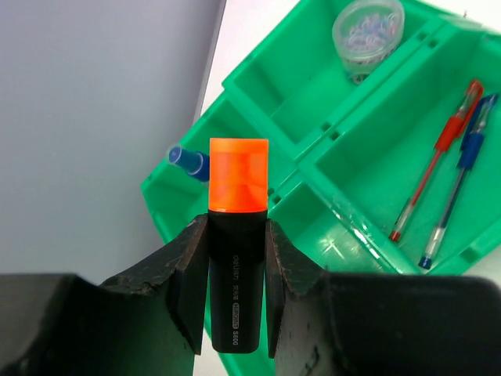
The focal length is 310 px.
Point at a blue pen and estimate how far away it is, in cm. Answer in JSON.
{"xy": [473, 136], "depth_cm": 23.6}
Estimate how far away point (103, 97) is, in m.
0.349
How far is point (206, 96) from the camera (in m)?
0.426
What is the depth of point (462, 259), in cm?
16.5
